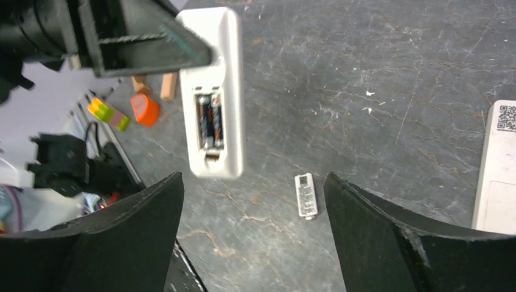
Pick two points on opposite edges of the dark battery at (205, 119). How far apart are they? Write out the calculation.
Actual span ≈ 4.3 cm
Edges: (203, 95), (208, 148)
Apparent span = √((208 - 203)² + (148 - 95)²) = 53 px
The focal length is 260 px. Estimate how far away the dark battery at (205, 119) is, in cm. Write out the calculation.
Depth = focal length × actual span / apparent span = 260 × 4.3 / 53 = 21.1 cm
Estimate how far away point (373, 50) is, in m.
0.371
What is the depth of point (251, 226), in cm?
36.6
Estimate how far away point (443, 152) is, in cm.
29.4
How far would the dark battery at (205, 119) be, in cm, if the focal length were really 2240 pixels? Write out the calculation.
Depth = focal length × actual span / apparent span = 2240 × 4.3 / 53 = 181.7 cm
